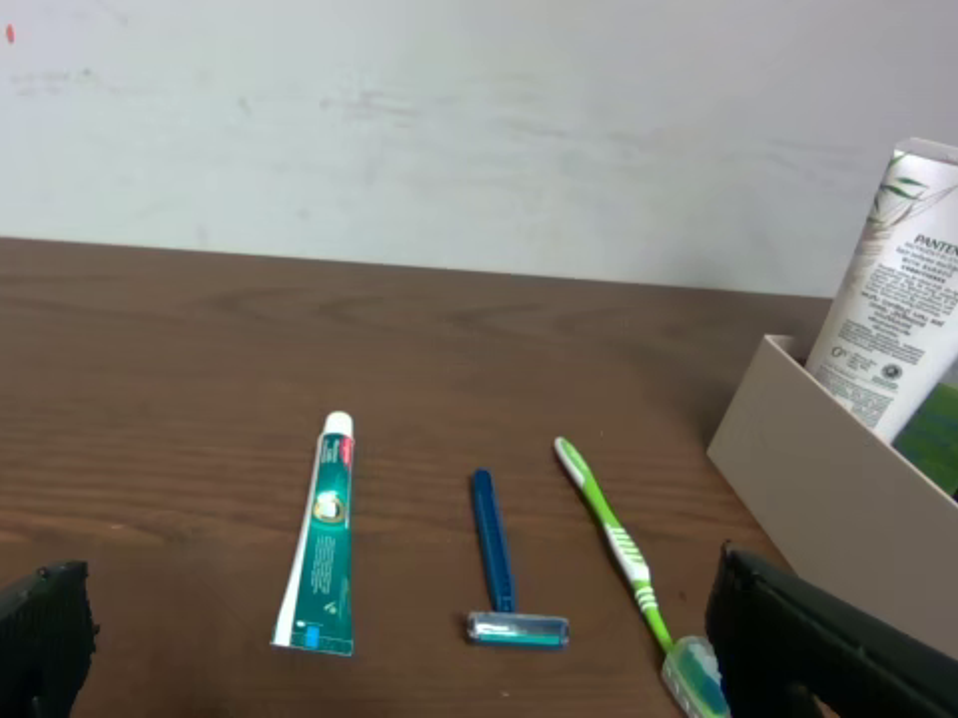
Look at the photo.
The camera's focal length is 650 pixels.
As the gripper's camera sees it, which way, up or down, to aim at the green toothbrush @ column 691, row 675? down
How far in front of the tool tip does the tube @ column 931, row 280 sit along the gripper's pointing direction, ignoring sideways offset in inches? 8.5 in
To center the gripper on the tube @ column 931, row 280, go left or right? right
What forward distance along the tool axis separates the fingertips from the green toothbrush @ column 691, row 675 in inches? 4.3 in
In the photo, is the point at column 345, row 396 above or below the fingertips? above
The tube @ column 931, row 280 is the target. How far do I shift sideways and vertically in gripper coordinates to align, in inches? right: 10.0 in; down: 1.0 in
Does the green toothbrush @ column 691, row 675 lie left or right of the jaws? right
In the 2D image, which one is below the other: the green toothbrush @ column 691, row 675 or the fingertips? the green toothbrush @ column 691, row 675
